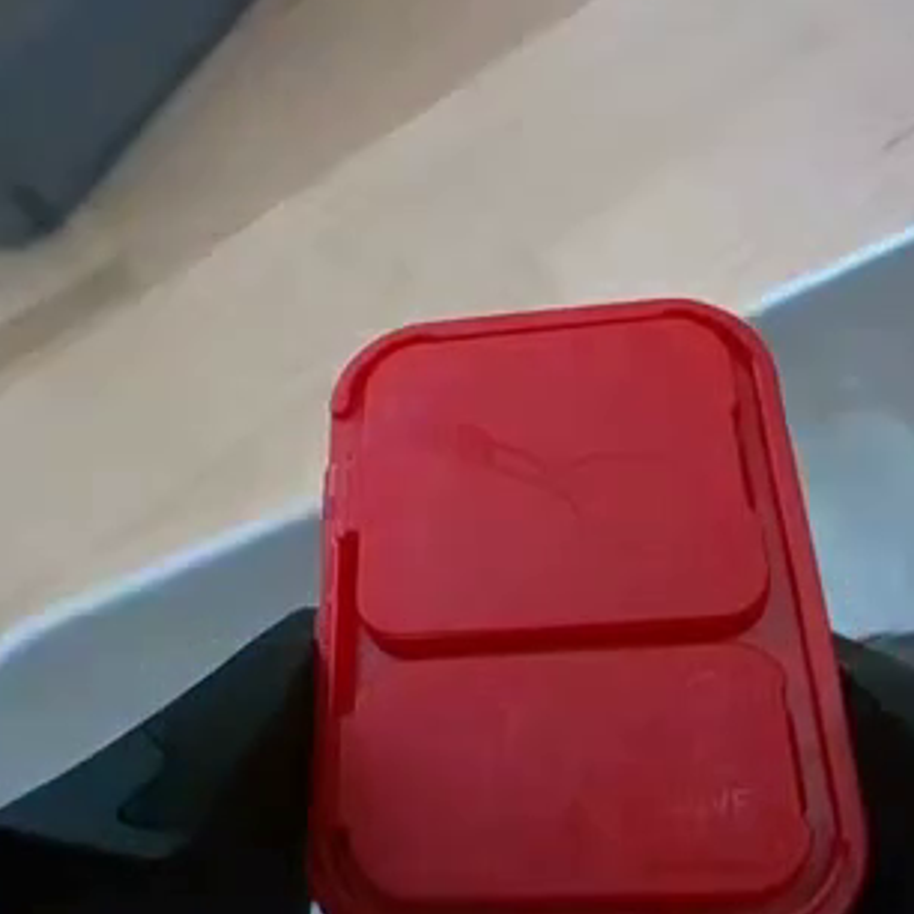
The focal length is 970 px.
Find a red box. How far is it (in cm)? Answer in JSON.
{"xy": [574, 631], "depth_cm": 8.7}
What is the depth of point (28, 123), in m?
0.215
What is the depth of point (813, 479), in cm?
22.3
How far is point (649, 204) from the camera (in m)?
0.240
